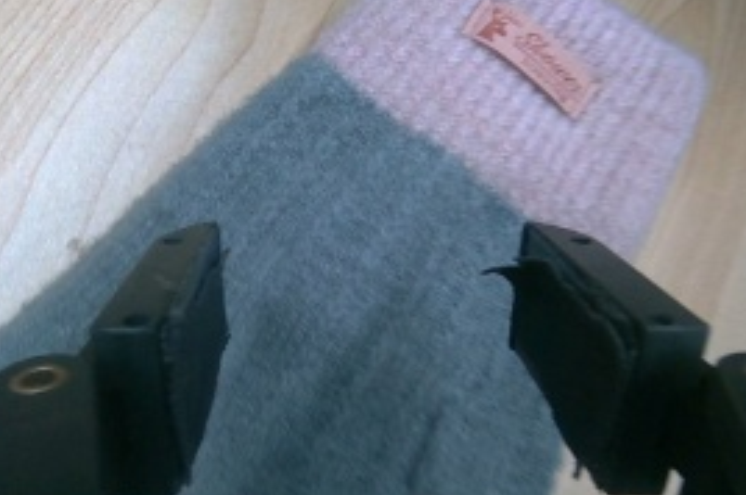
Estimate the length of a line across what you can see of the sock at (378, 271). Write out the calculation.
Physical size ≈ 11.1 cm
Opposite edges: (233, 117), (555, 459)
Size in pixels = √((555 − 233)² + (459 − 117)²) = 470 px
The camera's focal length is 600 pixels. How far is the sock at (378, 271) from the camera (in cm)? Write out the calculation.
Distance = focal length × physical size / size in pixels = 600 × 11.1 / 470 = 14.2 cm
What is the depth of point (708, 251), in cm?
16.5
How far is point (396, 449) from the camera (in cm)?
13.4
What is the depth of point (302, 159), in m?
0.14
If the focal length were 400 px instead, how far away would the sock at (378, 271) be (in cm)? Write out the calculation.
Distance = focal length × physical size / size in pixels = 400 × 11.1 / 470 = 9.4 cm
